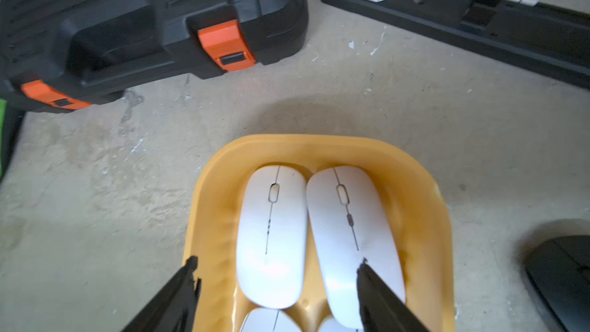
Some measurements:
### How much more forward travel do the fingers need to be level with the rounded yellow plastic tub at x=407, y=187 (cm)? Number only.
6.3

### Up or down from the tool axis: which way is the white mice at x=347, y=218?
down

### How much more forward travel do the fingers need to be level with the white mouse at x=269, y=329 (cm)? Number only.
3.5

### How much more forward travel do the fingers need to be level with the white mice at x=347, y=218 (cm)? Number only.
6.6

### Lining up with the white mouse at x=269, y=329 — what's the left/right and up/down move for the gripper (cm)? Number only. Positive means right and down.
[-0.4, 10.8]

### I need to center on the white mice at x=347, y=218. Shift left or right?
right

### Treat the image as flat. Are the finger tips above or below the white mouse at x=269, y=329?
above

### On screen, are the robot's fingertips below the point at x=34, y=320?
no

